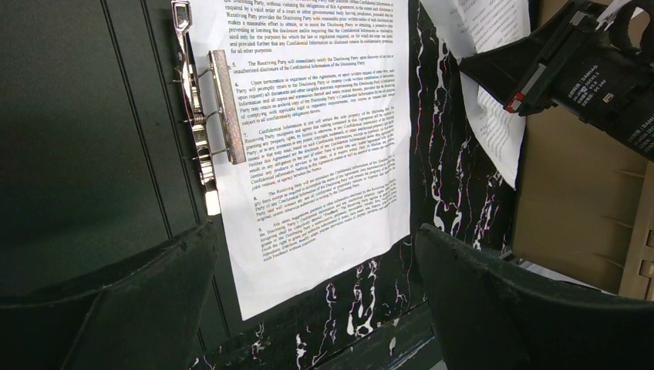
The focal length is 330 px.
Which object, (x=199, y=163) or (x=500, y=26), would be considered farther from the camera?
(x=500, y=26)

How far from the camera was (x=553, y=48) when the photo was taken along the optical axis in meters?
0.288

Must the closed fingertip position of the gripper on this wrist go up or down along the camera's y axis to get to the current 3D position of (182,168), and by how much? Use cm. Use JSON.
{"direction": "up", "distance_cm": 3.1}

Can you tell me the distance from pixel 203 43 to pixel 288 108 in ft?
0.239

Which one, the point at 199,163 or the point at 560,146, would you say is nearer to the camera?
the point at 199,163

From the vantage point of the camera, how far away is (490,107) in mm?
416

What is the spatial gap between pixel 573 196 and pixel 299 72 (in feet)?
1.432

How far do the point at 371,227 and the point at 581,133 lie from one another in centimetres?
33.9

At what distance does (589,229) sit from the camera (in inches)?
17.70

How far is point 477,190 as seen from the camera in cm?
46.5

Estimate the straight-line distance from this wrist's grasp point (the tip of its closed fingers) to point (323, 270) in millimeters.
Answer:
167

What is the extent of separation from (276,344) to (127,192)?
0.604ft

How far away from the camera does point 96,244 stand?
19.3 centimetres

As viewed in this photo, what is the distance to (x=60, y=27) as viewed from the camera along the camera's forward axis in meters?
0.165

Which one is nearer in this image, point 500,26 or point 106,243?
point 106,243

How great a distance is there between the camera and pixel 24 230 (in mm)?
172

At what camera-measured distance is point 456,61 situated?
0.375 metres

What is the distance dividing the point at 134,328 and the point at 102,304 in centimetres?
1.7

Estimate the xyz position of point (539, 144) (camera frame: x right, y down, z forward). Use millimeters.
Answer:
(325, -65, 491)

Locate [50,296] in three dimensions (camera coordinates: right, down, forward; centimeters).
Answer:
(-5.5, 2.2, 6.6)

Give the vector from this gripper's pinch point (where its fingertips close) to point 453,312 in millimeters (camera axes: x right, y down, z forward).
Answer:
(46, 23, -41)

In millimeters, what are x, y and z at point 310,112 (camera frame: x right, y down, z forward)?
(-8, -61, 266)

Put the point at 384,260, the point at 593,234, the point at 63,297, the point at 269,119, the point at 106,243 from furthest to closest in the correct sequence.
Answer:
the point at 593,234 → the point at 384,260 → the point at 269,119 → the point at 106,243 → the point at 63,297

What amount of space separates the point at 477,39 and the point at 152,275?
41.7 centimetres

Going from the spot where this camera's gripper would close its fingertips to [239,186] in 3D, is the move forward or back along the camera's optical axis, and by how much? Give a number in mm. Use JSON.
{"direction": "forward", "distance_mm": 91}

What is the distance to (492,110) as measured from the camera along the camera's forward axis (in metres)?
0.419

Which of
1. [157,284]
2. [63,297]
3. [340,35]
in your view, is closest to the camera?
[63,297]
